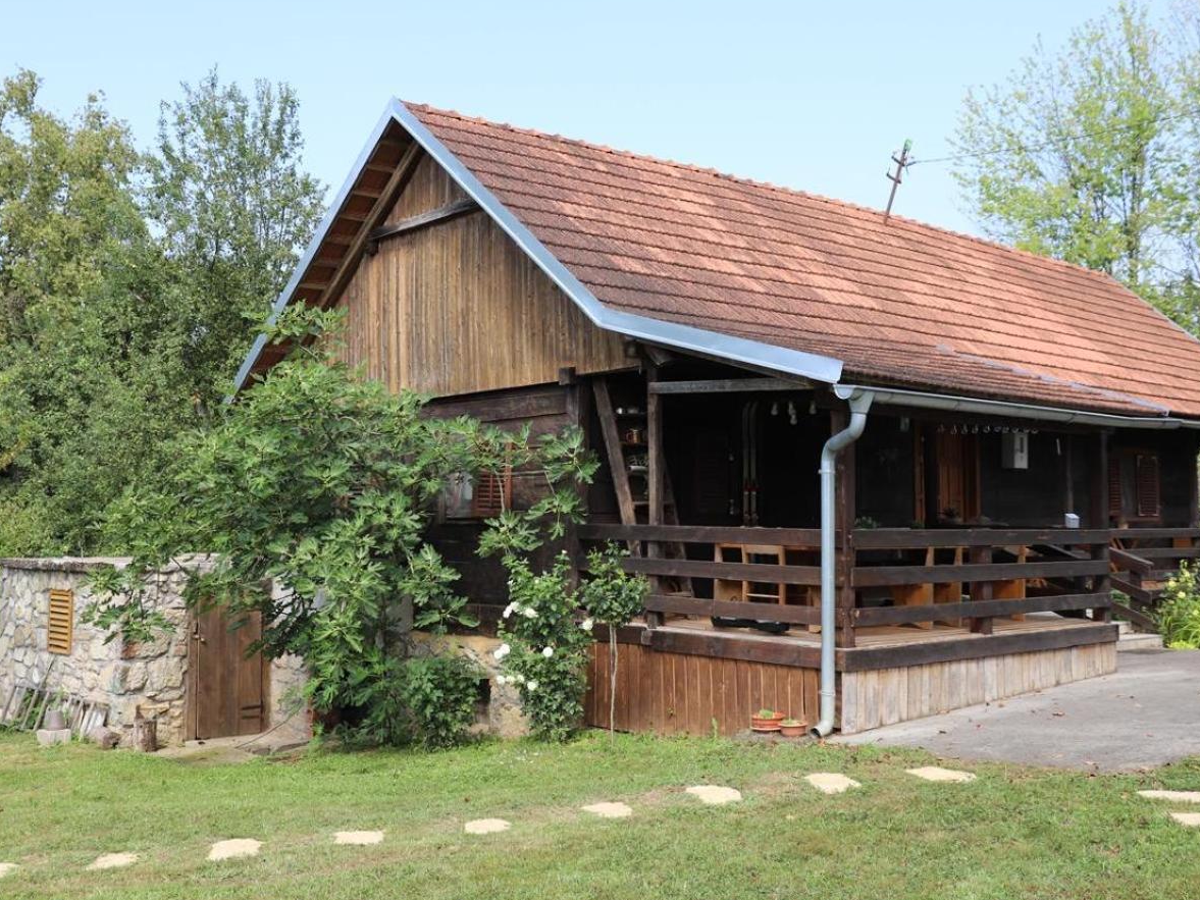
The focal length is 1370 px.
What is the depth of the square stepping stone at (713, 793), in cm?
846.9
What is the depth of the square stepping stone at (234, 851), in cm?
792.6
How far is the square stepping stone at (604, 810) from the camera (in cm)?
829.3
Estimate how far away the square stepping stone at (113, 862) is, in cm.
782.0
